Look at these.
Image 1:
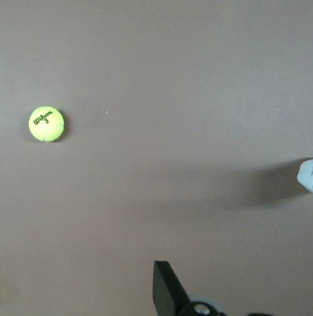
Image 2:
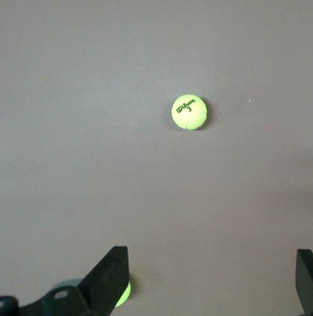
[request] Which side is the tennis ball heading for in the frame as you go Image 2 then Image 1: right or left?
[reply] left
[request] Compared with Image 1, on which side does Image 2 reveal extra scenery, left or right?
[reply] left
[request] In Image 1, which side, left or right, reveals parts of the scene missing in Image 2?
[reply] right
